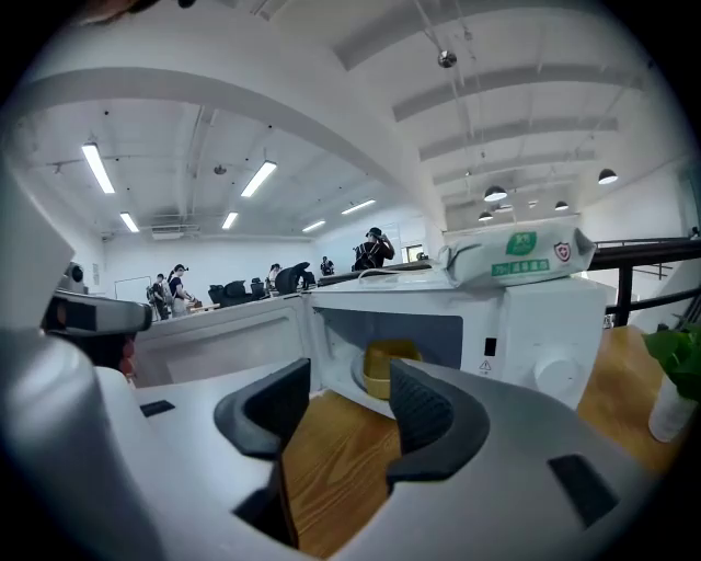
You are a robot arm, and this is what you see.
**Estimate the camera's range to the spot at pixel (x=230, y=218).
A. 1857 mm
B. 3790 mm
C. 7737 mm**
B

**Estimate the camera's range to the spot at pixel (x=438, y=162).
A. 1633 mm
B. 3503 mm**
B

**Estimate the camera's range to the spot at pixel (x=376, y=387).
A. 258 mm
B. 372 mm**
A

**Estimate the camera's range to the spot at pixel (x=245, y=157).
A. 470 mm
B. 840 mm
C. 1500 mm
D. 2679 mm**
D

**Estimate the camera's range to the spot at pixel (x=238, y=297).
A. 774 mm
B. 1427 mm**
B

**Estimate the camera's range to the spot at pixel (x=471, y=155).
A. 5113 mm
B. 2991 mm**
B

